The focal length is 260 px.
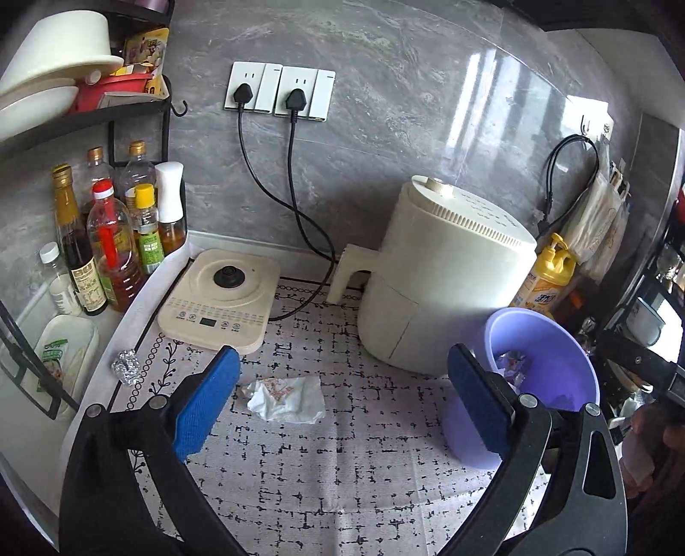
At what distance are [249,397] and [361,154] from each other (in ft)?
1.33

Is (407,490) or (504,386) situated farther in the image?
(407,490)

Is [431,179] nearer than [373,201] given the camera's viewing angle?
Yes

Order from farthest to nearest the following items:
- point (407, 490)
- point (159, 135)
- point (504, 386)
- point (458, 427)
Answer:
point (159, 135) → point (458, 427) → point (407, 490) → point (504, 386)

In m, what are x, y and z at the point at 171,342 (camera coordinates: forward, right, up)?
(0.323, -0.254, -0.102)

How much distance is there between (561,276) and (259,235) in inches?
27.44

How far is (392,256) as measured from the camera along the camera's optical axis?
0.33m

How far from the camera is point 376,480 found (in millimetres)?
237

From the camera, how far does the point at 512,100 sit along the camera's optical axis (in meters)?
0.34

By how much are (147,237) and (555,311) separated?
0.97 metres

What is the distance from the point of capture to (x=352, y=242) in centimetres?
51.0

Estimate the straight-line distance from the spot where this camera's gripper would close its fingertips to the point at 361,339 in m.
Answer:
0.28

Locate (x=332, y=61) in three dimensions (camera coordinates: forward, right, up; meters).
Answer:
(0.316, -0.014, 0.337)

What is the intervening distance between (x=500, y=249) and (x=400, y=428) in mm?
258

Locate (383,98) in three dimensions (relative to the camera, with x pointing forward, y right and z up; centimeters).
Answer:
(35.5, 6.7, 28.6)

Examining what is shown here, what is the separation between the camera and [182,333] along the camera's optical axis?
31.3 centimetres

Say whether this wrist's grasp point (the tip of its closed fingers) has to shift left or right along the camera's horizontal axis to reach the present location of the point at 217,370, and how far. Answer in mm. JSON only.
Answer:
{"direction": "left", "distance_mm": 47}

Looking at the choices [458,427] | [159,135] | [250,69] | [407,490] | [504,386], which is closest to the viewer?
[504,386]

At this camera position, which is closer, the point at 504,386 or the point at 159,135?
the point at 504,386

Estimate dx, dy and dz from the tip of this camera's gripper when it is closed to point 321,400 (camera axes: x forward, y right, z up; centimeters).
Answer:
(17.5, -2.6, -12.5)

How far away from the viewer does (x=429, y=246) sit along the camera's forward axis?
278 millimetres

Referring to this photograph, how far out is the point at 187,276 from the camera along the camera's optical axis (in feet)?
1.33

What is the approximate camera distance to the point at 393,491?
0.743ft

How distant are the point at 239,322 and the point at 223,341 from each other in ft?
0.14

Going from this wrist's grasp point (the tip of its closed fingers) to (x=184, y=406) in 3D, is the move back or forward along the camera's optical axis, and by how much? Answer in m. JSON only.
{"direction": "back", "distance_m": 0.065}

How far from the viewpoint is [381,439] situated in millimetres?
287

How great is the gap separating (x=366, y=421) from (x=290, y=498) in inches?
5.65
